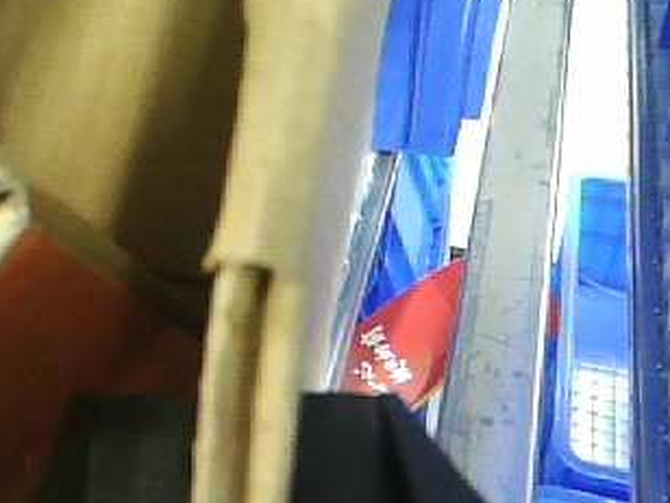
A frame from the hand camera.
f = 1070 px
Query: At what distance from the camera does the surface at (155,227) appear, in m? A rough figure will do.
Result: roughly 0.28 meters
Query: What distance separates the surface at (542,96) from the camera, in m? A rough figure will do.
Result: roughly 0.62 meters
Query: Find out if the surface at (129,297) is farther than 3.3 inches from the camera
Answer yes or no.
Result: yes
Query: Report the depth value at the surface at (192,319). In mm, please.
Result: roughly 203 millimeters
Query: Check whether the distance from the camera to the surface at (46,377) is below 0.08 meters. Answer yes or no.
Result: no
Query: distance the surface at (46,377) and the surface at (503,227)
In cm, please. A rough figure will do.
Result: roughly 41 centimeters
